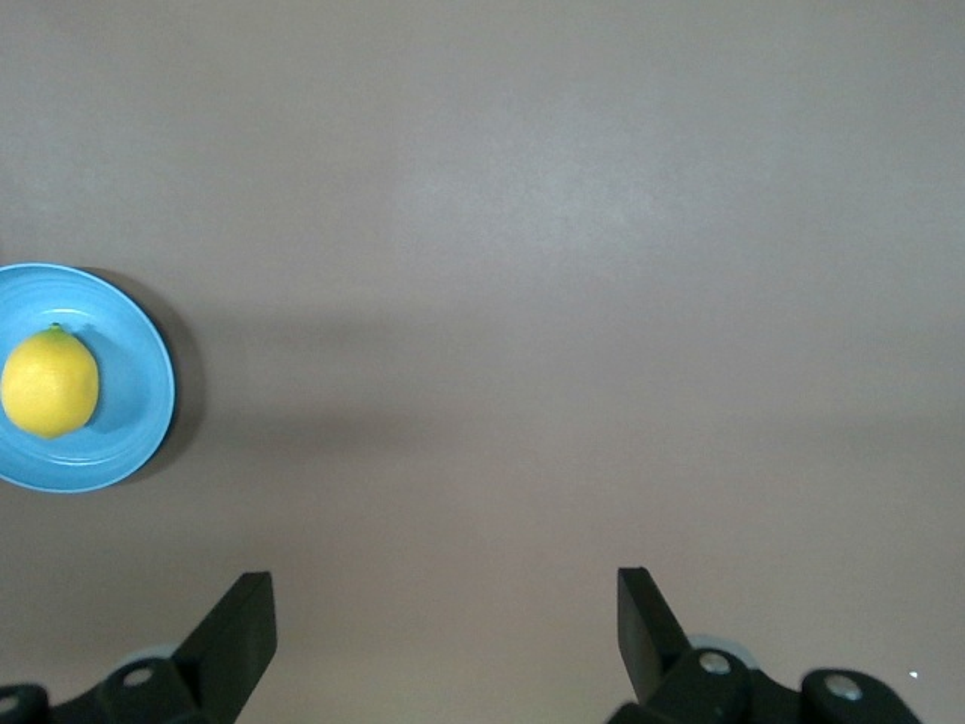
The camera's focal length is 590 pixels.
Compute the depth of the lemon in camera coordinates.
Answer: 45.2 cm
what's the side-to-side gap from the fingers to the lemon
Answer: Left: 32.6 cm
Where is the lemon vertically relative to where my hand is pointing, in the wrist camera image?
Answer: Up: 1.1 cm
